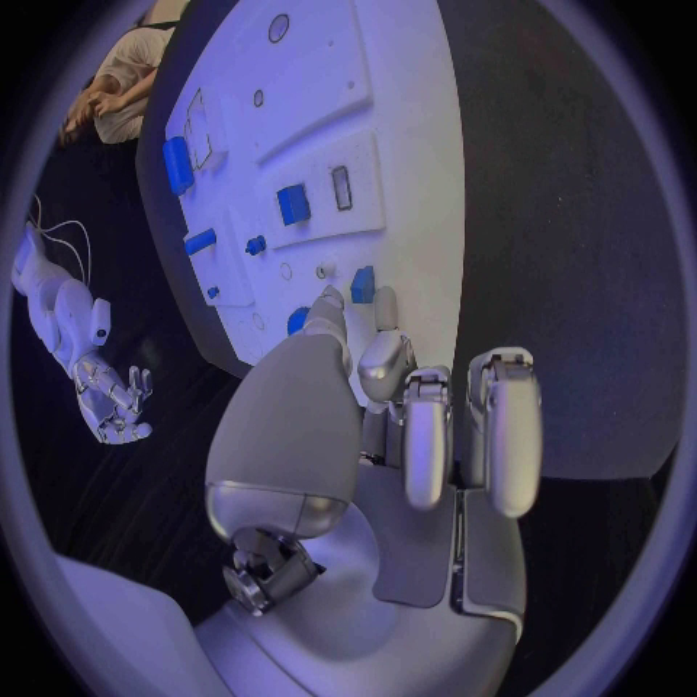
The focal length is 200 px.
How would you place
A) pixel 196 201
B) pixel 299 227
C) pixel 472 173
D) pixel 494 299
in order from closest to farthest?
pixel 472 173, pixel 494 299, pixel 299 227, pixel 196 201

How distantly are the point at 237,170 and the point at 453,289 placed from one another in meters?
0.220

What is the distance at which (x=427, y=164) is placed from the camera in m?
0.092

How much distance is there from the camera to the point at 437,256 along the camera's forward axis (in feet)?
0.387

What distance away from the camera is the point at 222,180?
0.160 m

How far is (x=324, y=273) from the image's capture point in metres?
0.148

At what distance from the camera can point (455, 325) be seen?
13.6 centimetres

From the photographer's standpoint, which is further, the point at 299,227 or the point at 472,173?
the point at 299,227

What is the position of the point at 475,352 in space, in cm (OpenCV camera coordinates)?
(10.0, 0.2, 14.0)

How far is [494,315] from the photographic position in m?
0.120

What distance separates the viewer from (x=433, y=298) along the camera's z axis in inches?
5.27

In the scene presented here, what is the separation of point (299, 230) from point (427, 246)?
0.327ft

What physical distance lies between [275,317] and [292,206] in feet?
0.448

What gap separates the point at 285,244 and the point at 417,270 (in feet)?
0.377

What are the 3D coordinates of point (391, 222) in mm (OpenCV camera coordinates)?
(27, -68, 120)

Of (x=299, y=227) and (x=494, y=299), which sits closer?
(x=494, y=299)

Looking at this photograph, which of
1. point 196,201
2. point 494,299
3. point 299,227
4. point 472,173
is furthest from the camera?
point 196,201

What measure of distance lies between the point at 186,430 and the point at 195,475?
10.88 inches

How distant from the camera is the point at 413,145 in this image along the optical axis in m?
0.089

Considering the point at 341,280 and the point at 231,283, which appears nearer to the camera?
the point at 341,280

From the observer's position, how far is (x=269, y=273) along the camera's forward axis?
19.9 cm

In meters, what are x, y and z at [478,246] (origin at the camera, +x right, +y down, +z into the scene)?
(0.082, -0.053, 0.104)

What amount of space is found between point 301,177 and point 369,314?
0.104 metres
